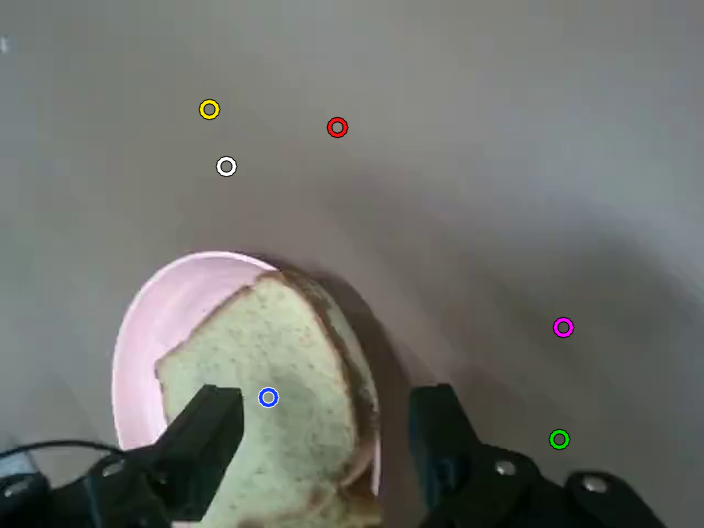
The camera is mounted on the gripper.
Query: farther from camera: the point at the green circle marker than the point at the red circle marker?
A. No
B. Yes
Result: A
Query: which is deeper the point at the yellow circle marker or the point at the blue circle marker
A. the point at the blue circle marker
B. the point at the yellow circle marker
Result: B
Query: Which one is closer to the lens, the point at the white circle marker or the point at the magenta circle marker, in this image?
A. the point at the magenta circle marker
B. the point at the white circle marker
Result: A
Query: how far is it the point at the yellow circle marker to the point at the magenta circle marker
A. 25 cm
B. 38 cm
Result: A
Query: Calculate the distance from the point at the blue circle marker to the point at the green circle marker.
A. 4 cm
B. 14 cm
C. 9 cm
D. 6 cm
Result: B
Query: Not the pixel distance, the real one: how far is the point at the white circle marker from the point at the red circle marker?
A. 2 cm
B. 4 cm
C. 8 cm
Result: C
